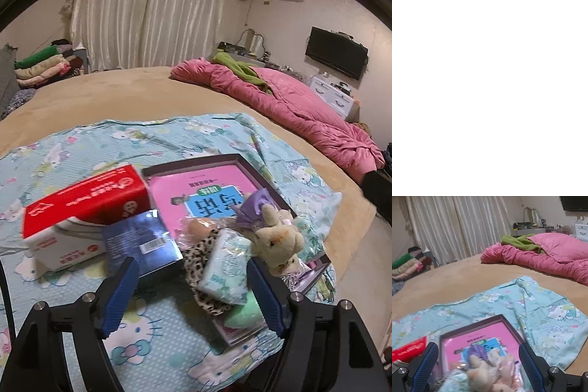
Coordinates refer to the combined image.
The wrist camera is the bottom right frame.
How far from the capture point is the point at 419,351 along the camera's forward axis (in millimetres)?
265

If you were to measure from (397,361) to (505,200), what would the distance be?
3.596 metres

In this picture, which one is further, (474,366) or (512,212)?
(512,212)

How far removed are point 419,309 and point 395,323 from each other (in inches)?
6.71

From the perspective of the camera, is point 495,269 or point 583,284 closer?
point 583,284

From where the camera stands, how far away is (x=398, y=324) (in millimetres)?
555

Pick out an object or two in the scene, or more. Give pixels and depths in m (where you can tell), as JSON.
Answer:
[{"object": "wall-mounted television", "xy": [579, 197]}, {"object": "rumpled pink quilt", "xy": [575, 265], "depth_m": 0.567}, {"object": "wide bed", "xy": [461, 275], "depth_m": 1.049}]

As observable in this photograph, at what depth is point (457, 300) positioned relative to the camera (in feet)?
2.165

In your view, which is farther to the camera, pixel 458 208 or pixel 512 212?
pixel 512 212

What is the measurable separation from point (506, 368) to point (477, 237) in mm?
2980

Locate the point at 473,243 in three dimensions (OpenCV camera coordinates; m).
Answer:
(-0.360, -1.166, 2.813)

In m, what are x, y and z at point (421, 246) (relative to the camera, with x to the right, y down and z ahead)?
(-1.430, -1.060, 2.363)

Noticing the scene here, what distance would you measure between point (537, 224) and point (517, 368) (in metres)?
2.839

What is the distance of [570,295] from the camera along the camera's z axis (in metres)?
0.479

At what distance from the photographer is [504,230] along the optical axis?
2.960m

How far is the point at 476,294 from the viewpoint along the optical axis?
2.163 feet

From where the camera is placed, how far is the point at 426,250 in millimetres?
2427

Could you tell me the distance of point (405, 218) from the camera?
2.018m
